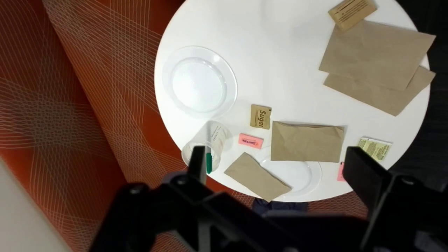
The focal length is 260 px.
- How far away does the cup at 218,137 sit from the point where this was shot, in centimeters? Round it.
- 65 centimeters
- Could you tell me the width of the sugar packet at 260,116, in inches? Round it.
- 2 inches
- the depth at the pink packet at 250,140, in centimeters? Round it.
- 67 centimeters
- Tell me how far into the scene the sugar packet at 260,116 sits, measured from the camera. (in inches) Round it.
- 24 inches
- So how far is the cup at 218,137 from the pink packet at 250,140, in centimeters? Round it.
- 9 centimeters
